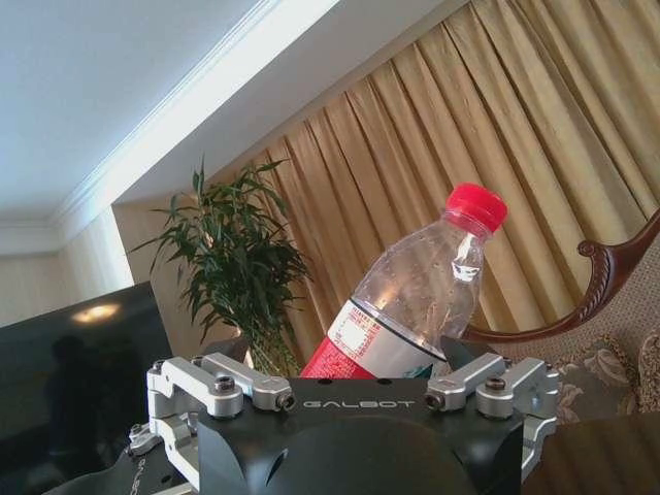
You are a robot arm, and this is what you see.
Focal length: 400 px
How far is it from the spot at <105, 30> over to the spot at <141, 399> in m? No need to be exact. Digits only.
1.8
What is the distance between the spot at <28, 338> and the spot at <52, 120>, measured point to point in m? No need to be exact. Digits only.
1.2
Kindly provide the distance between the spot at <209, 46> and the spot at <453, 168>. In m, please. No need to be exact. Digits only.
1.4
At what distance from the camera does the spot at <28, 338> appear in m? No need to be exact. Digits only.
2.1
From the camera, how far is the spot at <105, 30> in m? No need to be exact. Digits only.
1.7
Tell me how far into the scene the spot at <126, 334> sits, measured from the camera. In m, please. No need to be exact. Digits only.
2.3
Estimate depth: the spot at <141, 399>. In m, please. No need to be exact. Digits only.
2.1
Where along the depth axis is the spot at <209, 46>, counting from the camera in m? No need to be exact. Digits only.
2.0
